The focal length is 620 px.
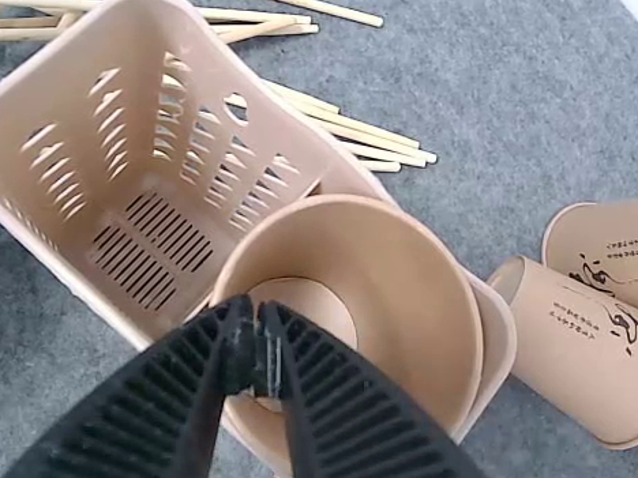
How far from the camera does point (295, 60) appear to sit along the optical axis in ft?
1.179

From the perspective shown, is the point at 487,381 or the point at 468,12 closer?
the point at 487,381

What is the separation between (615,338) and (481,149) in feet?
0.438

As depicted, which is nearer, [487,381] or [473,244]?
[487,381]

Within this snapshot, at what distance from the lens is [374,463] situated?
0.299ft

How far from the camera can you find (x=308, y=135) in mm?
181

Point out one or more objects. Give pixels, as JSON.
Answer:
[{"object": "paper cup", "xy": [357, 301]}]

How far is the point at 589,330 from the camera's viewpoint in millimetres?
310

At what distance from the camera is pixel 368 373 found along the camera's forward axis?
10.7 cm

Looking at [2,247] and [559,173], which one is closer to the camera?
[2,247]

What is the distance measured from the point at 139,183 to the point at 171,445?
0.227 m

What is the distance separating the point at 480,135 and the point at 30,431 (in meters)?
0.294

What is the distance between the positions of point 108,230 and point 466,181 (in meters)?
0.208

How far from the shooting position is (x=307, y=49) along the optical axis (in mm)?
363

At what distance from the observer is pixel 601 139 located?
41.1 cm

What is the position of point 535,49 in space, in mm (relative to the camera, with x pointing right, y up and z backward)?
(141, 124, -411)

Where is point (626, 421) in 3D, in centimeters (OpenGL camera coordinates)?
(14.5, -8.6, -30.7)

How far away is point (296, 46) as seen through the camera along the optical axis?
362mm
